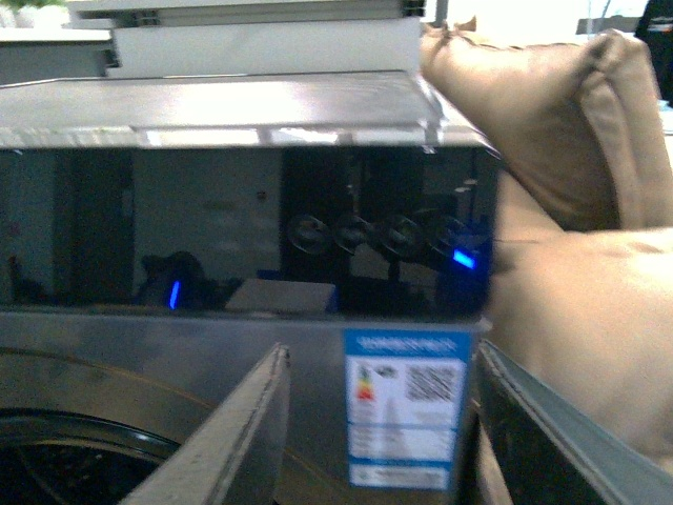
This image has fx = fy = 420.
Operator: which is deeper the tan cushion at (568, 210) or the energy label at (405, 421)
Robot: The tan cushion.
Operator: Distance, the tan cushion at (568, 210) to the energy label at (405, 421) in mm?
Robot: Approximately 451 mm.
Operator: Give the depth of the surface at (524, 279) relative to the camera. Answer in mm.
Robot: Approximately 358 mm.
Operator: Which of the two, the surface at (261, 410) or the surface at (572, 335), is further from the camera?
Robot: The surface at (572, 335).
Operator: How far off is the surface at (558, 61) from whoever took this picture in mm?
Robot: Approximately 498 mm.
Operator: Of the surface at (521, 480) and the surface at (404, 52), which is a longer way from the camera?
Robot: The surface at (404, 52).
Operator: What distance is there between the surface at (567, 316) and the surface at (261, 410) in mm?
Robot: Approximately 290 mm.
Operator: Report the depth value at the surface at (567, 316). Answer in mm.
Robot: Approximately 303 mm.
